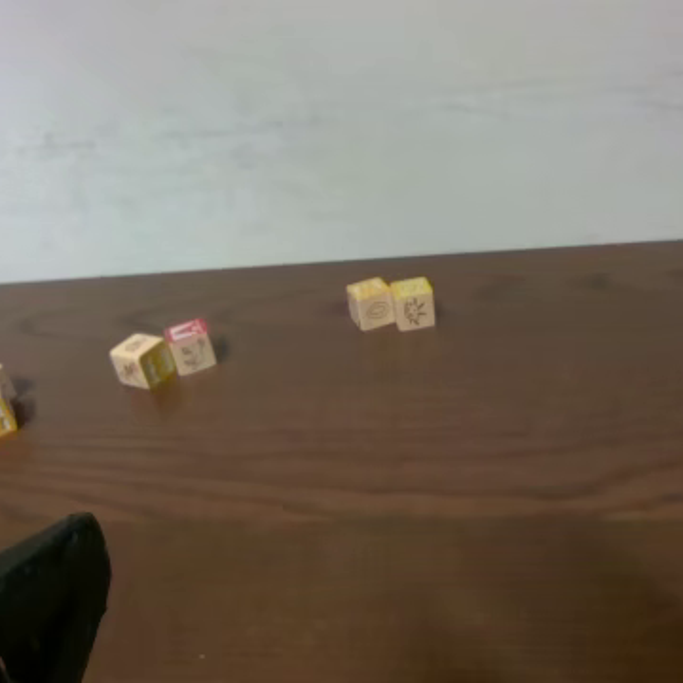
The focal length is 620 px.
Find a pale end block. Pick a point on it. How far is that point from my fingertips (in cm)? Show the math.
Where the fingertips would meet: pixel (397, 565), depth ~ 9.5 cm
Pale end block: pixel (410, 291), depth ~ 47.9 cm
Forward = object depth - fingertip depth = 47.9 - 9.5 = 38.4 cm
Right of the fingertips ~ 1.0 cm
Down from the fingertips ~ -7.2 cm
Distance = sqrt(forward**2 + right**2 + down**2) = sqrt(38.4**2 + 1.0**2 + (-7.2)**2) = 39.1 cm
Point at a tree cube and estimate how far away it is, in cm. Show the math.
Pixel: (145, 367)
Opposite edges: (119, 373), (166, 349)
Apparent size = sqrt((166 - 119)**2 + (373 - 349)**2) = 53 px
True size ~ 3.8 cm
Depth = focal length * true size / apparent size = 620 * 3.8 / 53 = 44.5 cm
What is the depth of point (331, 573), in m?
0.298
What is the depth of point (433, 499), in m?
0.330
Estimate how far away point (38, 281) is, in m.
0.676
